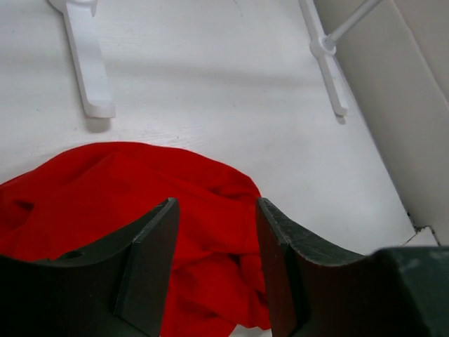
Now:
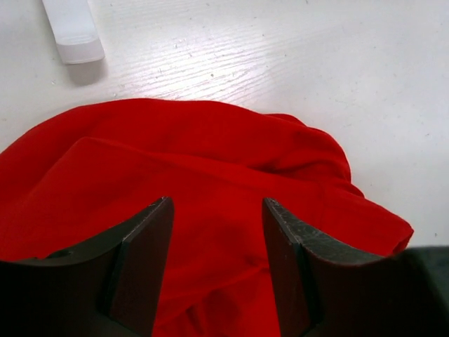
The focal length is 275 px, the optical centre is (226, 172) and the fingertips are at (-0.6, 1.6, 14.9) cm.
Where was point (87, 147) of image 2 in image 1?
[117, 159]
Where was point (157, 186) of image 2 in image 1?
[156, 193]
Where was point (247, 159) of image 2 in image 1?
[204, 184]
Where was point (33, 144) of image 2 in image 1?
[69, 159]
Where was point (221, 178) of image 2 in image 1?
[190, 193]
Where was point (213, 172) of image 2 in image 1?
[186, 188]
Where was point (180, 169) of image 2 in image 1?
[167, 183]
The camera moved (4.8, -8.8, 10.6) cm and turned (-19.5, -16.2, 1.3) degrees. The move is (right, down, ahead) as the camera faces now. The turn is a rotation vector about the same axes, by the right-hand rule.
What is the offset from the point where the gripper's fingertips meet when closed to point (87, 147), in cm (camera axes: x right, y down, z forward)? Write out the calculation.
In image 1: (117, 159)
Lens distortion: small
Corrected for the turn = (117, 159) rotated by (19.5, 16.2, -1.3) degrees = (195, 65)
Parallax in x = 195 - 87 = 108 px
Pixels from centre = 195 - 226 = -31 px
Depth = (focal length × move right - pixels from centre × move ahead) / parallax = (275 × 4.8 - (-31) × 10.6) / 108 = (1320 - (-328.6)) / 108 = 1648.6 / 108 = 15.3 cm
Right of the camera = (x - centre x) × depth / focal length = (87 - 226) × 15.3 / 275 = -7.7 cm
Down from the camera = (y - centre y) × depth / focal length = (147 - 172) × 15.3 / 275 = -1.4 cm
From the fingertips = (right, down, depth) - fingertips = (-7.7, -1.4, 15.3) - (-0.6, 1.6, 14.9) = (-7.1, -3.0, 0.4) cm
Would the fingertips close on that exact spot? no
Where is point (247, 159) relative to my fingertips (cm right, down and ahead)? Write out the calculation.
In image 1: (204, 184)
Lens distortion: small
Corrected for the turn = (204, 184) rotated by (19.5, 16.2, -1.3) degrees = (283, 86)
Parallax in y = 86 - 159 = -73 px
Pixels from centre = 86 - 172 = -86 px
Depth = (focal length × move down - pixels from centre × move ahead) / parallax = (275 × (-8.8) - (-86) × 10.6) / (-73) = (-2420 - (-911.6)) / (-73) = -1508.4 / (-73) = 20.7 cm
Right of the camera = (x - centre x) × depth / focal length = (247 - 226) × 20.7 / 275 = 1.6 cm
Down from the camera = (y - centre y) × depth / focal length = (159 - 172) × 20.7 / 275 = -1.0 cm
From the fingertips = (right, down, depth) - fingertips = (1.6, -1.0, 20.7) - (-0.6, 1.6, 14.9) = (2.2, -2.6, 5.8) cm
Would the fingertips close on that exact spot? no
